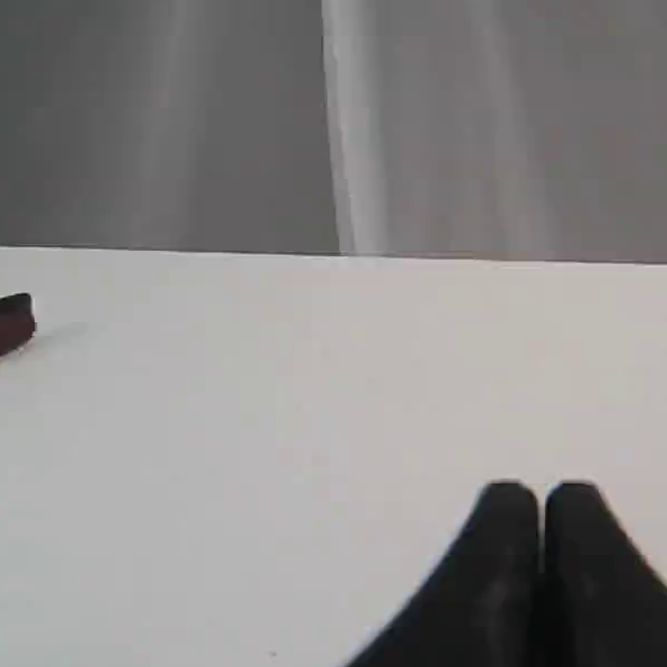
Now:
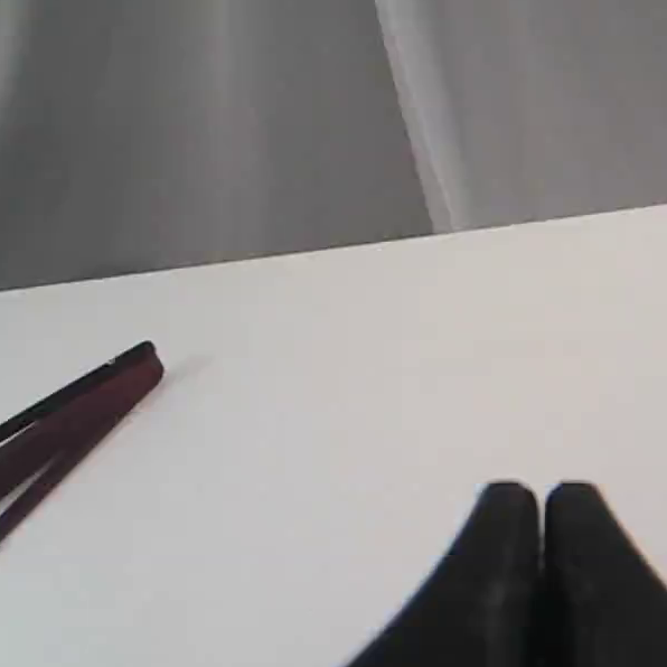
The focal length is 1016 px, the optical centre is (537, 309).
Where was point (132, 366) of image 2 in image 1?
[3, 314]
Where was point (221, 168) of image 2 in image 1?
[135, 216]
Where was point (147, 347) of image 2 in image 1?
[23, 298]
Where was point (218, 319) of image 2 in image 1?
[105, 295]
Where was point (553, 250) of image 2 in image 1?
[469, 282]
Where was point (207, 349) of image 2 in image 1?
[87, 319]
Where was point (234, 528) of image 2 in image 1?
[78, 478]
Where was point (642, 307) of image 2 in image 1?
[552, 340]
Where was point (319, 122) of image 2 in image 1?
[246, 186]
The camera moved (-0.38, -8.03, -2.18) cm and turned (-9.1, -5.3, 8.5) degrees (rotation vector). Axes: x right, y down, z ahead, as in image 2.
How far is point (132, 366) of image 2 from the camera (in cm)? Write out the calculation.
In image 1: (3, 314)
Lens distortion: small
Without the rotation = (3, 314) rotated by (9.1, 5.3, -8.5) degrees = (109, 225)
Shift in y = 225 - 366 = -141 px
Pixels from centre = 225 - 309 = -84 px
Depth = (focal length * move down - pixels from centre * move ahead) / shift = (1016 * (-8.03) - (-84) * (-2.18)) / (-141) = (-8158.48 - 183.12) / (-141) = -8341.6 / (-141) = 59.2 cm
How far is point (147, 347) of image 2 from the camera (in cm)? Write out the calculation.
In image 1: (23, 298)
Lens distortion: small
Without the rotation = (23, 298) rotated by (9.1, 5.3, -8.5) degrees = (124, 207)
Shift in y = 207 - 347 = -140 px
Pixels from centre = 207 - 309 = -102 px
Depth = (focal length * move down - pixels from centre * move ahead) / shift = (1016 * (-8.03) - (-102) * (-2.18)) / (-140) = (-8158.48 - 222.36) / (-140) = -8380.84 / (-140) = 59.9 cm
